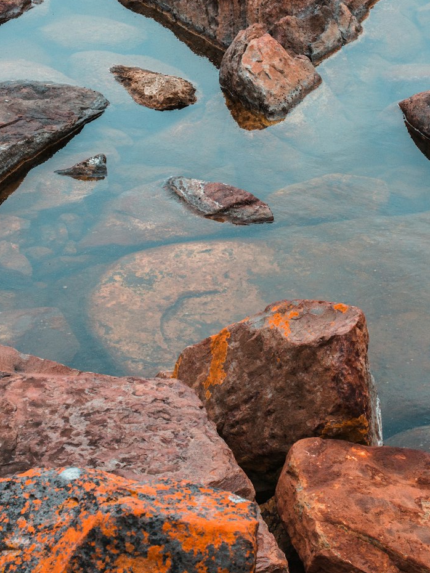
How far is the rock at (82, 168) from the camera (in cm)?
616.0
